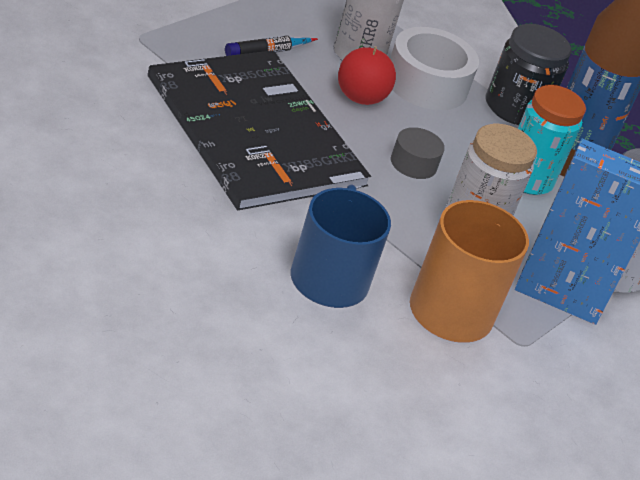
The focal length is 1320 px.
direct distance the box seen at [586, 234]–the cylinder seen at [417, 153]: 24 cm
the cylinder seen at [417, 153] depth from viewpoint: 145 cm
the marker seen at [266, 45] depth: 157 cm
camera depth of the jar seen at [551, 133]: 143 cm
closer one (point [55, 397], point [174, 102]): point [55, 397]
